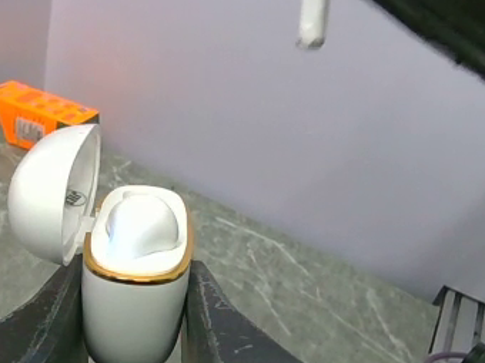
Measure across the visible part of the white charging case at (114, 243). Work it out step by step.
Real size ≈ 5.7 cm
Endpoints: (47, 137), (176, 340)
Size in pixels = sqrt((176 - 47)^2 + (340 - 137)^2) = 241 px
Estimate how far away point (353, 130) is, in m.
0.729
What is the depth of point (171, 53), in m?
0.828
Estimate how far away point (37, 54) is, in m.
0.940
